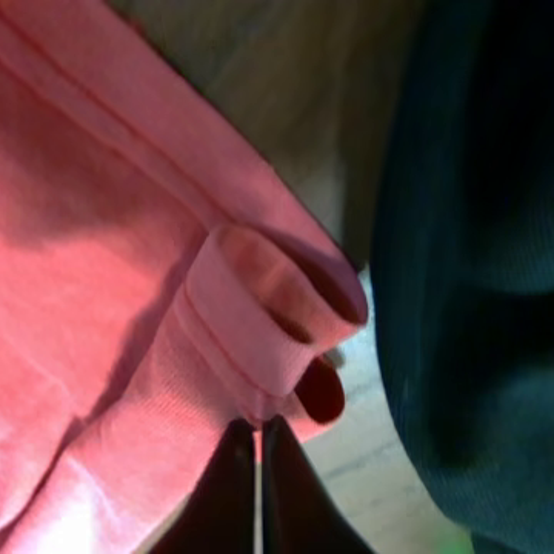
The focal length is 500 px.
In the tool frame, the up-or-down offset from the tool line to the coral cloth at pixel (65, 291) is 1 inch up.
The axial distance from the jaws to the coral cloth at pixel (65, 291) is 1 inch.
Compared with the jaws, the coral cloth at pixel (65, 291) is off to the left.
